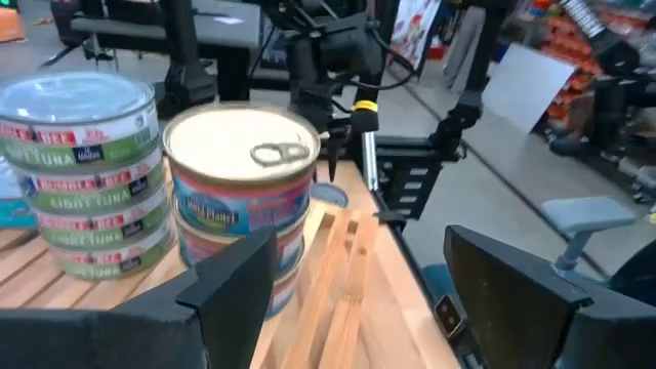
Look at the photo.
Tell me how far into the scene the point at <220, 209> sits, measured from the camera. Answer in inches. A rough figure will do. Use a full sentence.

The distance from the camera to the point at <220, 209> is 7 in.

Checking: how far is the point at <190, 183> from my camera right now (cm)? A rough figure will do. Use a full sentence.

The distance between the lens and the point at <190, 183> is 17 cm.

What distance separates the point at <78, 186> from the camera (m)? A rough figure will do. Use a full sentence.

In this image, the depth of the point at <78, 186> is roughly 0.19 m.

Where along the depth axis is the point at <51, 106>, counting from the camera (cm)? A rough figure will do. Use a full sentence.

Relative to the camera, the point at <51, 106> sits at a depth of 18 cm.

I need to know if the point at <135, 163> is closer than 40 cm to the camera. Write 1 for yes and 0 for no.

1

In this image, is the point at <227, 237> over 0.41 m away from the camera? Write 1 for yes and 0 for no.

0

